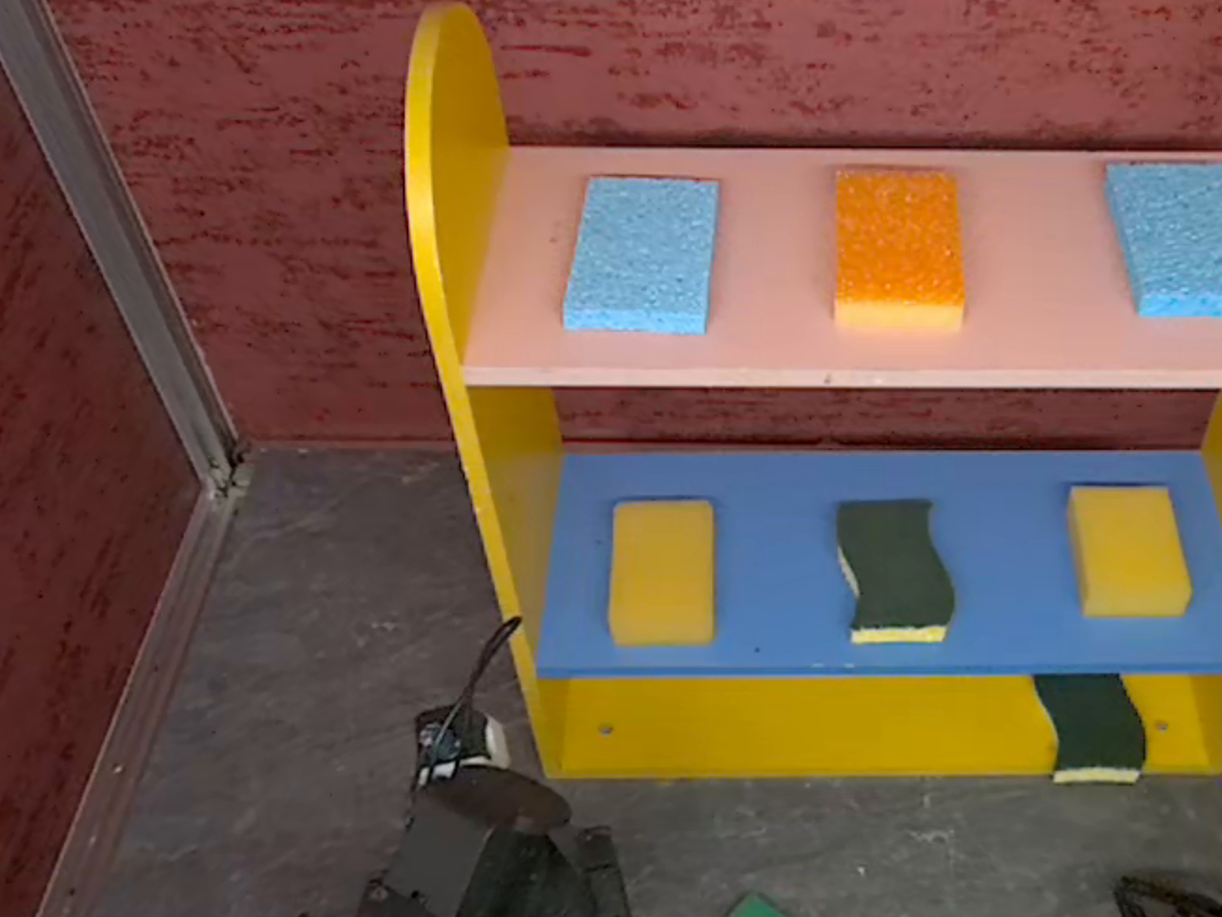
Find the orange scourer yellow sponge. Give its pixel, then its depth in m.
(898, 229), 0.753 m
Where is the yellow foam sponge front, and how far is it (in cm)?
(1132, 561), 93.8 cm
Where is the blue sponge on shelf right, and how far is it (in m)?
(1191, 242), 0.758 m
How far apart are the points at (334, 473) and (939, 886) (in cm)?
66.9
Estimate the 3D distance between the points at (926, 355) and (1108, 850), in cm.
44.6
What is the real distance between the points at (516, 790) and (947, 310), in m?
0.333
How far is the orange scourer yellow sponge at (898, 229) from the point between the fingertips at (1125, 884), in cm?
45.5
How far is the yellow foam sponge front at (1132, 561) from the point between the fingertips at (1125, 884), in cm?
21.8
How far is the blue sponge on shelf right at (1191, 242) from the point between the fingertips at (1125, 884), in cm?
41.8
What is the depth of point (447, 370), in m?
0.710
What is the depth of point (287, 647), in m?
1.107
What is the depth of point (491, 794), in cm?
63.9
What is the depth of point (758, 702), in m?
1.036
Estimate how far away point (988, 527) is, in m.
0.973
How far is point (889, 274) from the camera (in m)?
0.728
